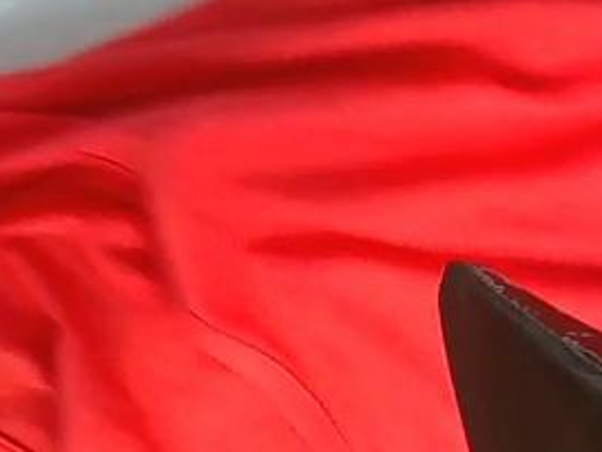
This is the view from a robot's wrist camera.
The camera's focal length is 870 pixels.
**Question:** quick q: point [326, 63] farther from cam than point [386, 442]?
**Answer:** no

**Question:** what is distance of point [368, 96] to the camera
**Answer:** 221 mm

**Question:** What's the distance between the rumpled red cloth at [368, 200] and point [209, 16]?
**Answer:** 64 mm

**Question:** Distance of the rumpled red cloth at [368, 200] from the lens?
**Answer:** 230 mm

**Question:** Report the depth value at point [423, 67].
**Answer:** 223 mm

